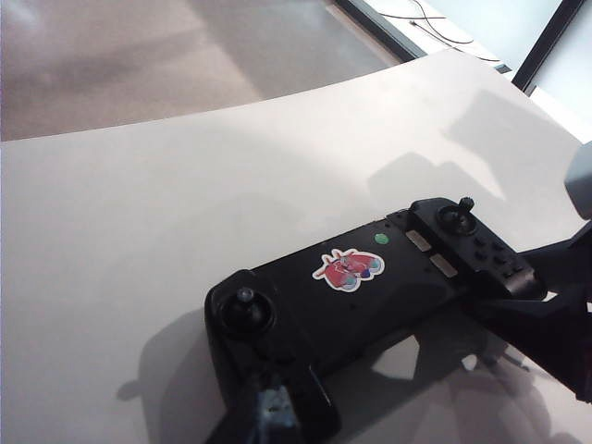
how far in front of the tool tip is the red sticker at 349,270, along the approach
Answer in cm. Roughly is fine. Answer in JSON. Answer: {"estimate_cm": 16}
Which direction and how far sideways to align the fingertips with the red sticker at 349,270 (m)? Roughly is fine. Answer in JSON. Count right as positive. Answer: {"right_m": 0.04}
